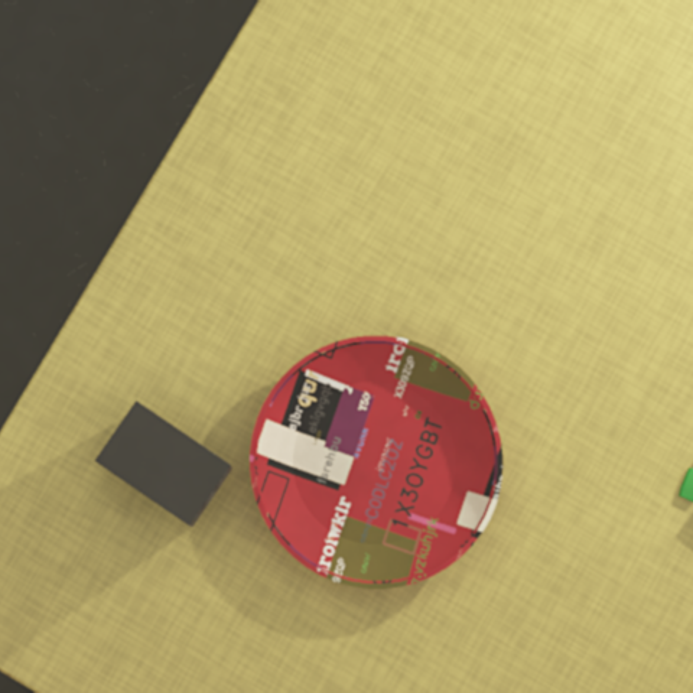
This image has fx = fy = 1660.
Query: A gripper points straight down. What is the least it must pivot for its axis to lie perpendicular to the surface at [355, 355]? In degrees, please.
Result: 35
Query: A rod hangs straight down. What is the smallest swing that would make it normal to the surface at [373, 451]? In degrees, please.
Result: 0
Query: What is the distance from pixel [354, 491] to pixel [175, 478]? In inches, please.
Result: 5
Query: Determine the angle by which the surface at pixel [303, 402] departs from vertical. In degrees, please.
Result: 62
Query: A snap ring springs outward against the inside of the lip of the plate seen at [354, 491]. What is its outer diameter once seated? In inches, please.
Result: 7
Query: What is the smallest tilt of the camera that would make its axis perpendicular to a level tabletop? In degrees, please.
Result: 8
